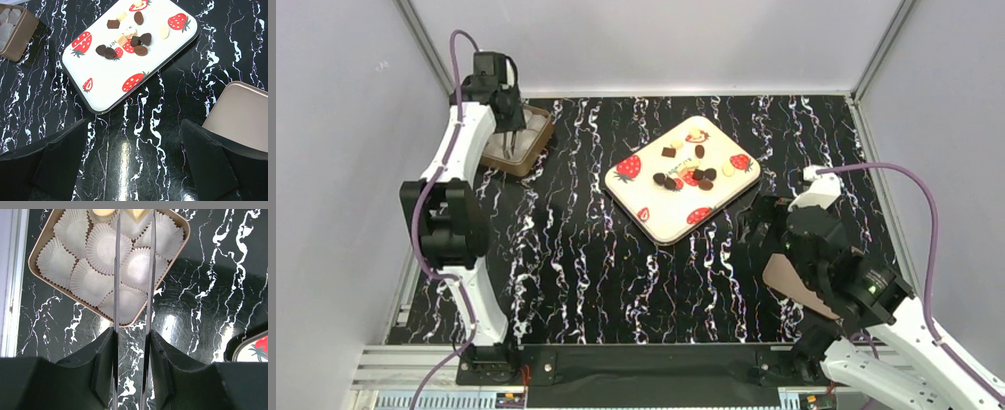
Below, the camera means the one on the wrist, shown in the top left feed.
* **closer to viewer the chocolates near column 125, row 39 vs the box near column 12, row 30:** The chocolates.
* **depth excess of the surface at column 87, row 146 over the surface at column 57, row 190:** 32.7 cm.
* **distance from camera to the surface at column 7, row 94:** 55.7 cm.
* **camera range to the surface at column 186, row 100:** 37.4 cm.
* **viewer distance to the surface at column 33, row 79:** 53.9 cm.
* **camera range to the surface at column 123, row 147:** 39.0 cm.
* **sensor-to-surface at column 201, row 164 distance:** 10.4 cm.
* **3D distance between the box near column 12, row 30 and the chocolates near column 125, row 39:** 39.6 cm.
